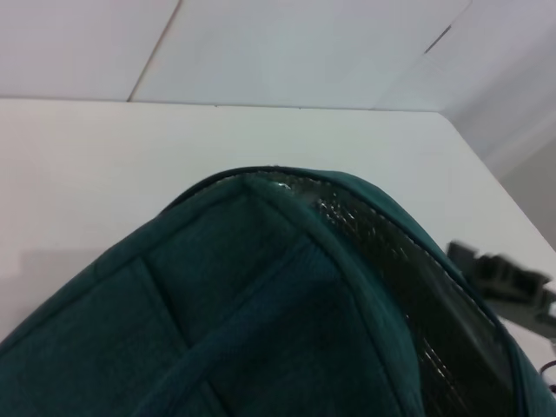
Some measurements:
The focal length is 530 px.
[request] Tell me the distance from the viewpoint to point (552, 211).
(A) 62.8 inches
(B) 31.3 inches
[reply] A
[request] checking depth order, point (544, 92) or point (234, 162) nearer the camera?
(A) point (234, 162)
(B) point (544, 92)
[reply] A
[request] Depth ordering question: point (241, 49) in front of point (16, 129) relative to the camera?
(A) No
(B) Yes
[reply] A
